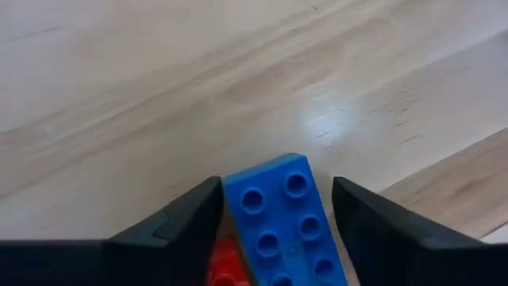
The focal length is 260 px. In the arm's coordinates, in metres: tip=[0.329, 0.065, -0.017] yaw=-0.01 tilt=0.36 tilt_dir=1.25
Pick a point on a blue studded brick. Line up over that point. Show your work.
Blue studded brick: pixel (286, 226)
Spot straight below the gripper: (279, 190)
Gap right in the image ≈ -0.003 m
Gap up in the image ≈ -0.008 m
Image right, in the arm's axes = (cos(yaw), sin(yaw)) = (cos(-0.01), sin(-0.01)) = (1.000, -0.010)
Image up, in the arm's axes = (-sin(yaw), cos(yaw)) = (0.010, 1.000)
Move = gap right · image right + gap up · image up = -0.003 · (1.000, -0.010) + (-0.008) · (0.010, 1.000) = (-0.003, -0.008) m
New position = tip + move = (0.329, 0.065) + (-0.003, -0.008) = (0.326, 0.057) m
Distance to move = √((-0.003)² + (-0.008)²) = 0.009 m
Lined up before moving (within 0.02 m)? 0.009 < 0.02, so yes
